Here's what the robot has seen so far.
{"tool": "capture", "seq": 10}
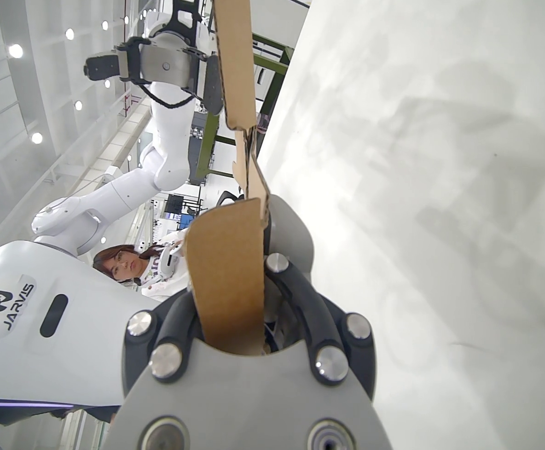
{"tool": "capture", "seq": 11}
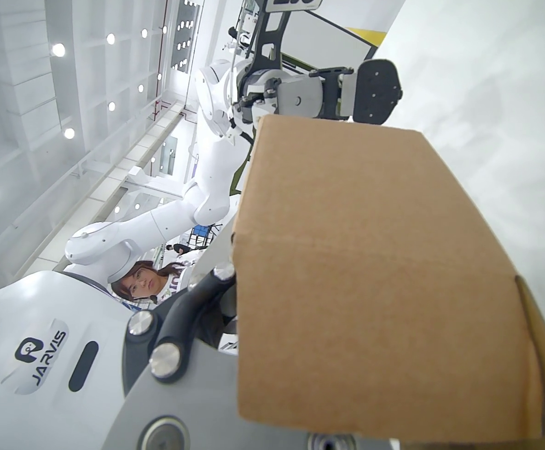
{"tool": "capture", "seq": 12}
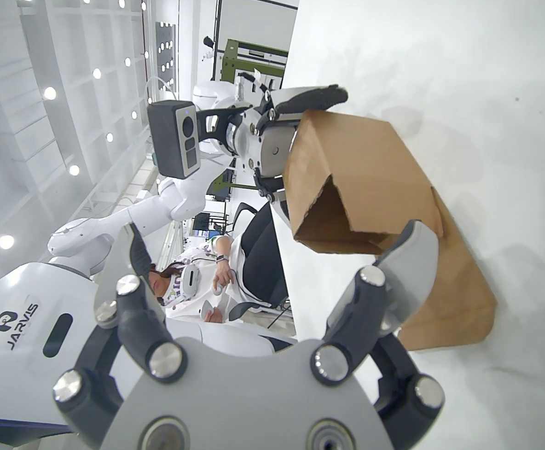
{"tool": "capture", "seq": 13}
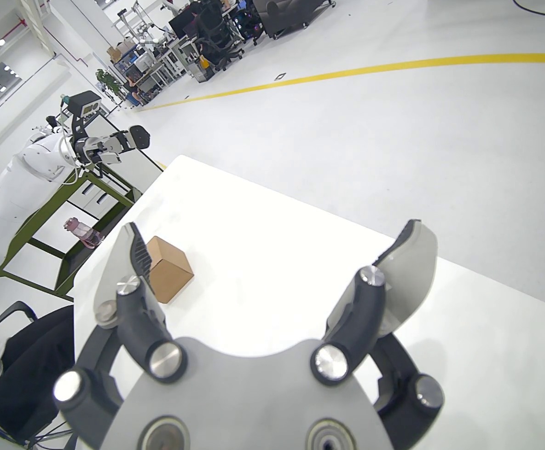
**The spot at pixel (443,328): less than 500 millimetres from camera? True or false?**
true

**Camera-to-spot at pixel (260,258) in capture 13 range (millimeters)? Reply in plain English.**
377 millimetres from the camera.

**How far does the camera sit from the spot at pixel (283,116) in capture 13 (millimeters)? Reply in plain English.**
Approximately 1827 millimetres.

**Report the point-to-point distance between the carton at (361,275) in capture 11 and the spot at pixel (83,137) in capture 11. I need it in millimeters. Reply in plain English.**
approx 6178 millimetres

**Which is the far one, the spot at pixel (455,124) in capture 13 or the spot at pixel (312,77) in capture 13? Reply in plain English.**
The spot at pixel (312,77) in capture 13, by depth.

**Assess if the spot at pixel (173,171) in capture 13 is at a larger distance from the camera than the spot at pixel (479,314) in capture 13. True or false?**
true

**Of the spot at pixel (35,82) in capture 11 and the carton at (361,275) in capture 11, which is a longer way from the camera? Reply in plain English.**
The spot at pixel (35,82) in capture 11 is more distant.

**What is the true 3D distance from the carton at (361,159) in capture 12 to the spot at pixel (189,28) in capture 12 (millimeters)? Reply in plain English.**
Roughly 7108 millimetres.

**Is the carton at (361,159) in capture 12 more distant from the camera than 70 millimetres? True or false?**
true

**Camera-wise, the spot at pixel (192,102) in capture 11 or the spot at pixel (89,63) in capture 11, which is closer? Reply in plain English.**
Going with the spot at pixel (89,63) in capture 11.

